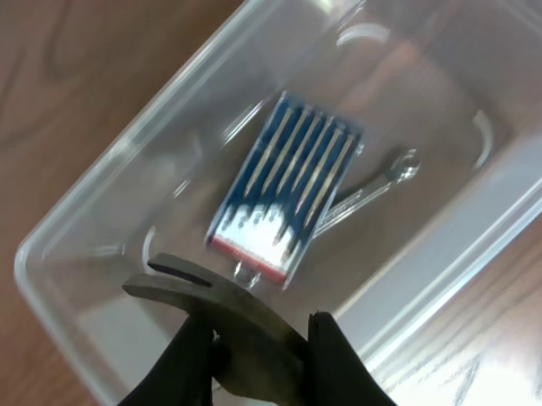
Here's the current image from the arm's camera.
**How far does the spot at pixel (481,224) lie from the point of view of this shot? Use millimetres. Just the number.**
270

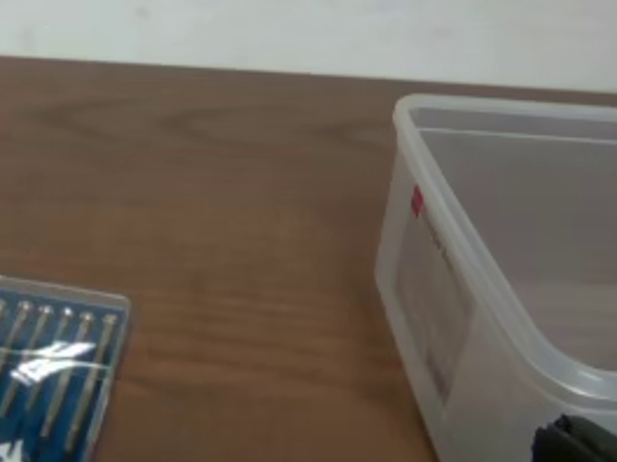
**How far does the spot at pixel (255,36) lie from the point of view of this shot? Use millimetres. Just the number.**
589

